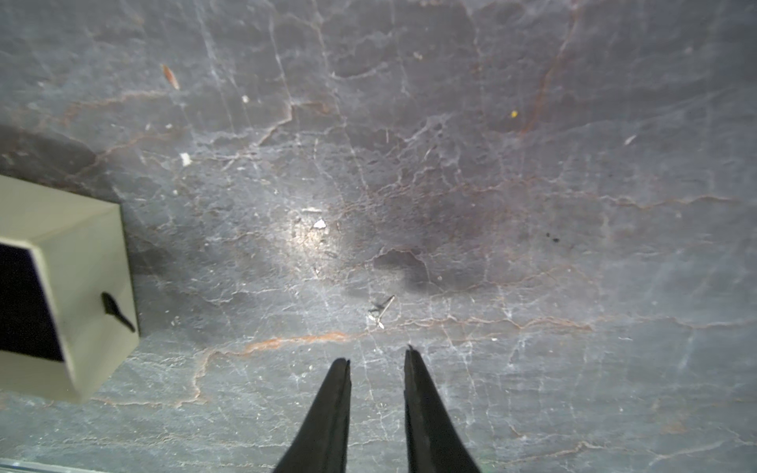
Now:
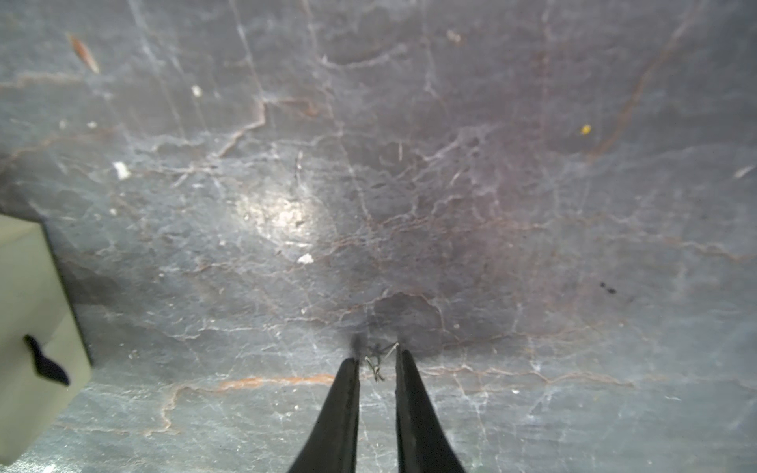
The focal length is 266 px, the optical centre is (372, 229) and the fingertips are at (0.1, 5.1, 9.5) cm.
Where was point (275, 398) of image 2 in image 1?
[293, 359]
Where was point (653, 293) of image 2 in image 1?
[588, 240]
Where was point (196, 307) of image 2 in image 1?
[232, 272]
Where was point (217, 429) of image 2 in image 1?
[240, 395]
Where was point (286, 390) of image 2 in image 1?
[302, 349]
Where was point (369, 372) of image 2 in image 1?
[372, 327]
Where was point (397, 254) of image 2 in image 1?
[389, 216]
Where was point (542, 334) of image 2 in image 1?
[508, 282]
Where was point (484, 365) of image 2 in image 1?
[465, 314]
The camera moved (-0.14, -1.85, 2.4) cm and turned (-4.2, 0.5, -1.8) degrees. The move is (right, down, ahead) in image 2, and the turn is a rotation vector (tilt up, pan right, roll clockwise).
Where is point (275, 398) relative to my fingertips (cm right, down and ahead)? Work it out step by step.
Match in image 1: (293, 359)
Lens distortion: small
Corrected for the turn = (293, 359) rotated by (4.2, -0.5, 1.8) degrees = (289, 333)
Parallax in y = 333 - 398 = -65 px
Pixels from centre = 333 - 229 = 104 px
Depth = (focal length · move down - pixels from centre · move ahead) / parallax = (266 · (-1.85) - 104 · 2.4) / (-65) = (-492.1 - 249.6) / (-65) = -741.7 / (-65) = 11.4 cm
Right of the camera ≈ -4.2 cm
Down from the camera ≈ 6.8 cm
From the fingertips = (right, down, depth) - fingertips = (-4.2, 6.8, 11.4) - (0.1, 5.1, 9.5) = (-4.3, 1.7, 1.9) cm
Between the fingers? no
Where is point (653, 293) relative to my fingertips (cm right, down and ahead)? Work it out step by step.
Match in image 1: (588, 240)
Lens distortion: small
Corrected for the turn = (588, 240) rotated by (4.2, -0.5, 1.8) degrees = (584, 227)
Parallax in x = 584 - 653 = -69 px
Pixels from centre = 584 - 372 = 212 px
Depth = (focal length · move right - pixels from centre · move ahead) / parallax = (266 · (-0.14) - 212 · 2.4) / (-69) = (-37.24 - 508.8) / (-69) = -546.04 / (-69) = 7.9 cm
Right of the camera = (x - centre x) · depth / focal length = (653 - 372) · 7.9 / 266 = 8.3 cm
Down from the camera = (y - centre y) · depth / focal length = (293 - 229) · 7.9 / 266 = 1.9 cm
From the fingertips = (right, down, depth) - fingertips = (8.3, 1.9, 7.9) - (0.1, 5.1, 9.5) = (8.2, -3.2, -1.6) cm
Between the fingers? no
